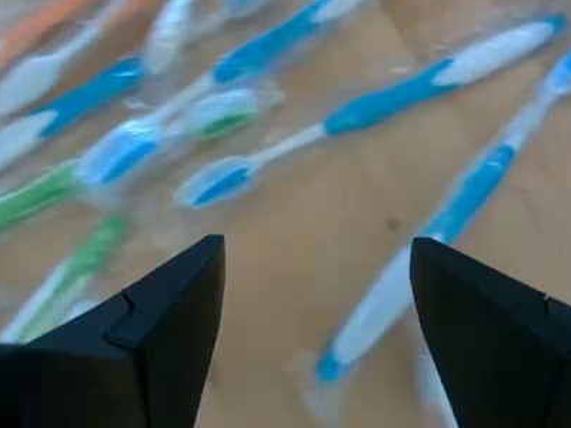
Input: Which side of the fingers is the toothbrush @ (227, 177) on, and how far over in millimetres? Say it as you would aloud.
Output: twenty-eight millimetres to the left
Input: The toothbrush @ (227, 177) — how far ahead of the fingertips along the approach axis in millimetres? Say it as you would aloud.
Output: sixty-nine millimetres
